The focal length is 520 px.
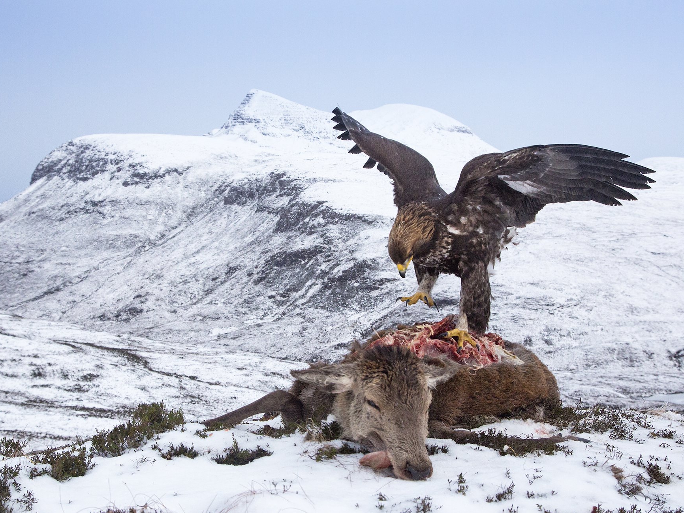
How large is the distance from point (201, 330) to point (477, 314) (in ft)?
71.8

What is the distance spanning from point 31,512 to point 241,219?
1414 inches

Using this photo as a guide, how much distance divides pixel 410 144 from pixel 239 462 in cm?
5891

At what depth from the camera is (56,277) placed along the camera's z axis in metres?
39.6

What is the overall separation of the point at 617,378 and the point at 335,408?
13551 mm

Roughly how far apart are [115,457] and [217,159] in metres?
48.5

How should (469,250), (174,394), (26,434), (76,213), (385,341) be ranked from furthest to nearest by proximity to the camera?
(76,213), (174,394), (26,434), (469,250), (385,341)

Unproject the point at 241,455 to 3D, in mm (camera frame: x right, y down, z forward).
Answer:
(-980, 1939, 5058)

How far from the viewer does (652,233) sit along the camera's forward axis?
87.9 ft

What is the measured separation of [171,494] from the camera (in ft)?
13.3

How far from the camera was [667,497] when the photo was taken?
4.33 meters

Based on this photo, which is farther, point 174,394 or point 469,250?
point 174,394

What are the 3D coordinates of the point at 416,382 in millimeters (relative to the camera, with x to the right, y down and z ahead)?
(670, 1134, 4707)

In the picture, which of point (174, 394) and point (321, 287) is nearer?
point (174, 394)

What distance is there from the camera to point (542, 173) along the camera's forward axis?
22.8 ft

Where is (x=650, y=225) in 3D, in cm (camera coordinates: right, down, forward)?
(1634, -163, 2823)

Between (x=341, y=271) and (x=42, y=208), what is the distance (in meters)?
39.0

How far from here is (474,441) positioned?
17.7 ft

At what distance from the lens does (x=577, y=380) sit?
15.8 m

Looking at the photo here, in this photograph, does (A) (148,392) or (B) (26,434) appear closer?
(B) (26,434)

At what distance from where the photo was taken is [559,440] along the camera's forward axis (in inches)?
218

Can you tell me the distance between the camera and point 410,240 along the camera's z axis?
23.4ft

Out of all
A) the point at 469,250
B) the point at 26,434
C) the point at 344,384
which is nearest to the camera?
the point at 344,384
